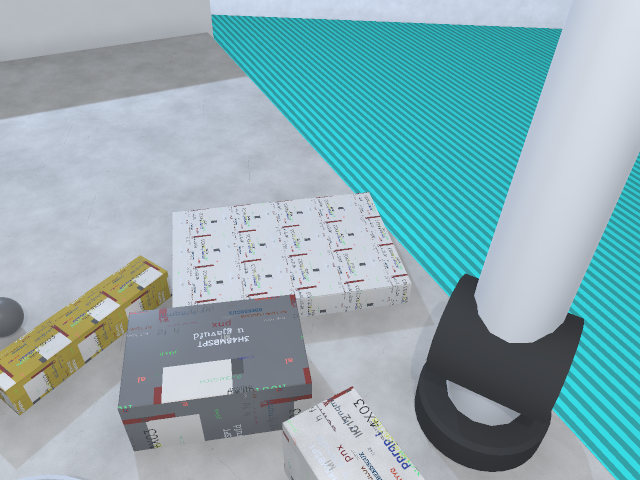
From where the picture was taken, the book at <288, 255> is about 60.5 centimeters away.
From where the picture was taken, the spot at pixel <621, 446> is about 115.9 centimeters away.
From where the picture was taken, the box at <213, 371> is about 44.3 centimeters away.
